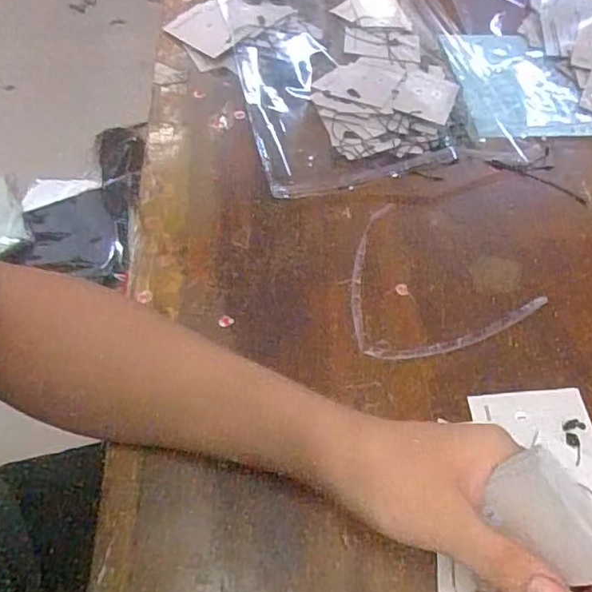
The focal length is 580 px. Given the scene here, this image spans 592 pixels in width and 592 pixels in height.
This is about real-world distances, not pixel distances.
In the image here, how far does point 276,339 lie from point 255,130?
7.86 inches

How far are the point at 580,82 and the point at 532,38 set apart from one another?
0.08 m

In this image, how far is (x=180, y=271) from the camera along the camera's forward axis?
0.43 meters

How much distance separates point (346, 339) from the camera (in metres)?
0.40

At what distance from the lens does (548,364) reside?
40.0 centimetres

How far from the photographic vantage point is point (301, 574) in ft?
1.11

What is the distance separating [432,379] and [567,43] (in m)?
0.41

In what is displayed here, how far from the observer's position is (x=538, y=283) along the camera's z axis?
1.420 ft

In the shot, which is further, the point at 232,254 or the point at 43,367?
the point at 232,254

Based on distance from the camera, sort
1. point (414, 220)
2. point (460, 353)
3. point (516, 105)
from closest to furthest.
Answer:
point (460, 353)
point (414, 220)
point (516, 105)

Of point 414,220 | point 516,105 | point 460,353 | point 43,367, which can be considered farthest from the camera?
point 516,105

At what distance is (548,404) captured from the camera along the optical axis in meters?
0.38

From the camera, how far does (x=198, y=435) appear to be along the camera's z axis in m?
0.32

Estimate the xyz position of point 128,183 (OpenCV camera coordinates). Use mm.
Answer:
(-351, -244, 1236)

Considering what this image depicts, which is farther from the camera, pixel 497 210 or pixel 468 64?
pixel 468 64

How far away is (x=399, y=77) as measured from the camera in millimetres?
522

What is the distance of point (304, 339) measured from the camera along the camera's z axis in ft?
1.32

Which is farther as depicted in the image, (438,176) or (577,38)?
(577,38)

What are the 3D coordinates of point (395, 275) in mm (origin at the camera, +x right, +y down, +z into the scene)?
(76, -17, 433)

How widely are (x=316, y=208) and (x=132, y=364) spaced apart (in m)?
0.20

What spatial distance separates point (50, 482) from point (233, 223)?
0.837 feet

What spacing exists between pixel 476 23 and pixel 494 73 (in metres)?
0.10

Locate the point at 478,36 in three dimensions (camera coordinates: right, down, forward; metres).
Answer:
(0.199, -0.285, 0.587)
